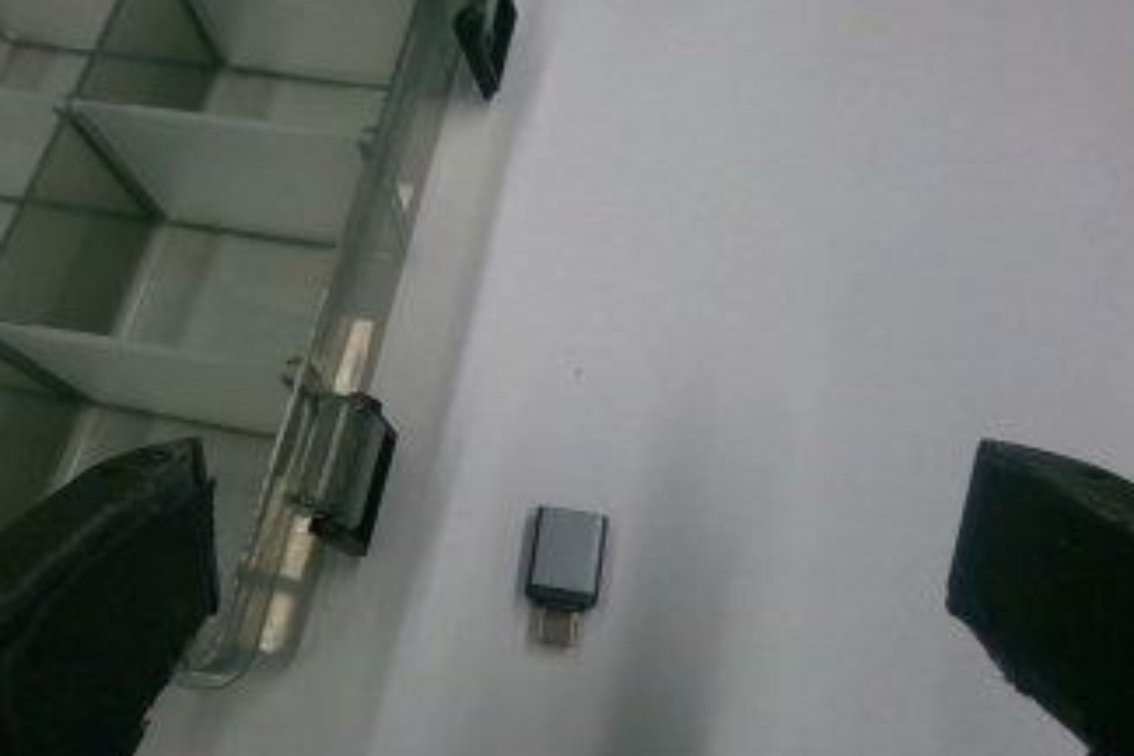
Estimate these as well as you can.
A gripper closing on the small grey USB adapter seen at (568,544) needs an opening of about 14 mm.
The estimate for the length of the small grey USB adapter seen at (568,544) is 26 mm.
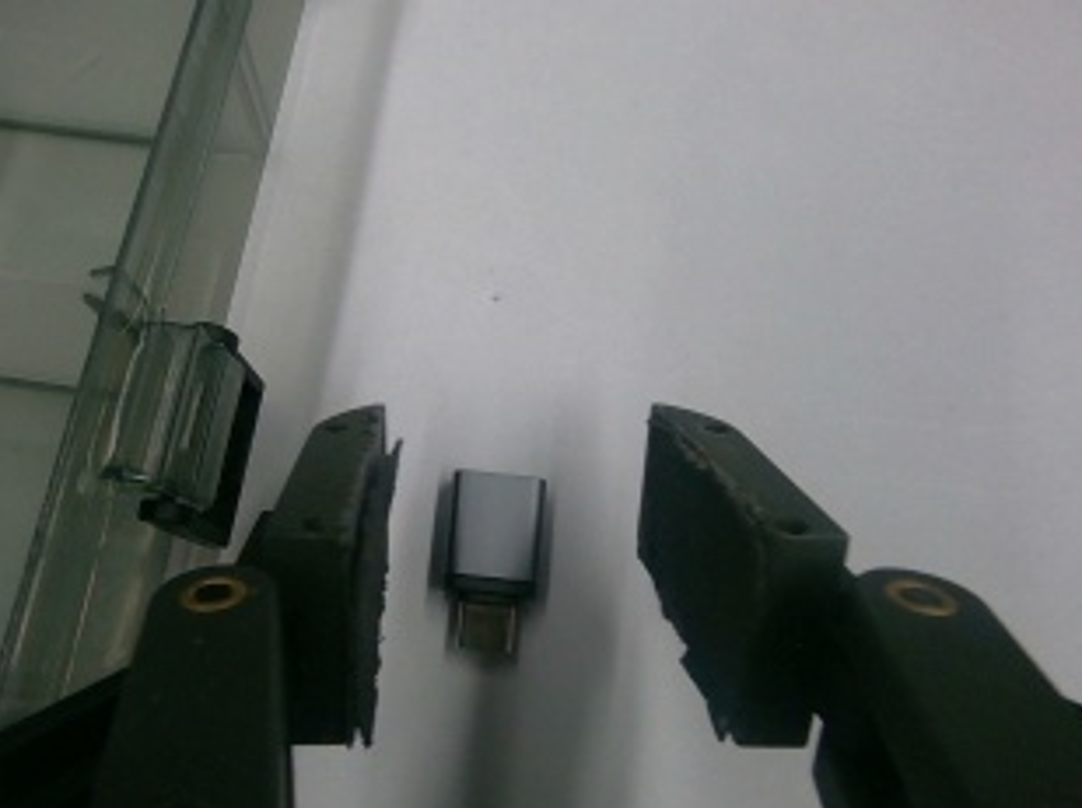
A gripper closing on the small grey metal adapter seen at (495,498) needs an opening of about 13 mm.
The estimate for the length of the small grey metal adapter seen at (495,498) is 27 mm.
